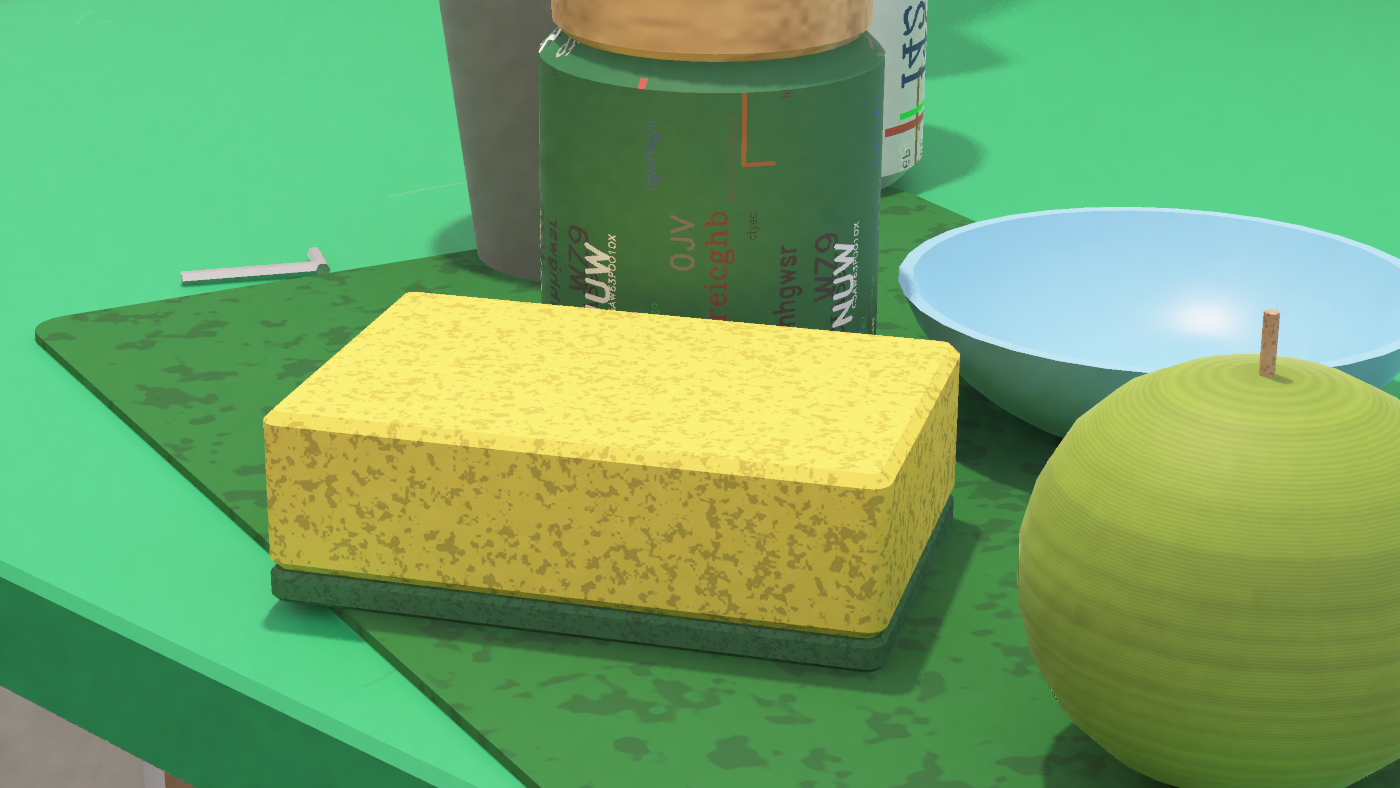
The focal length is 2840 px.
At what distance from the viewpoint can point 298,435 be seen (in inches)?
19.78

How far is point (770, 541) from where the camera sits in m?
0.486

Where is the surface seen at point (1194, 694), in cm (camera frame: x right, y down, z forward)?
(7.3, 4.4, 41.9)

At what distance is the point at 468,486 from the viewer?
497 millimetres

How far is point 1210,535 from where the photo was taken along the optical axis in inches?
16.34

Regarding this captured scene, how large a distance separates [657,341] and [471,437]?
2.30 inches

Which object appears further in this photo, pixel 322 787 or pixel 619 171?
pixel 619 171

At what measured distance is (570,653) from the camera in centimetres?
49.7

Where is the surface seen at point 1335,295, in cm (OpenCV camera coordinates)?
(14.0, -2.2, 62.6)

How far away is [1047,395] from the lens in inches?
22.21

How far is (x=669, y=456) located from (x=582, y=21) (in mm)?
112

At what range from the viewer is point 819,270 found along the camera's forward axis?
56.9 centimetres

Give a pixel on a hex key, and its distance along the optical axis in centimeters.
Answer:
[258,271], 69.7 centimeters

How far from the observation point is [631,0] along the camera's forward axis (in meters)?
0.549

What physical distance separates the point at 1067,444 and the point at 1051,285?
20.3 cm

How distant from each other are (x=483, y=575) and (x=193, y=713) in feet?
0.187

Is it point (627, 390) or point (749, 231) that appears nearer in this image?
point (627, 390)

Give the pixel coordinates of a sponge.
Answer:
(619, 478)
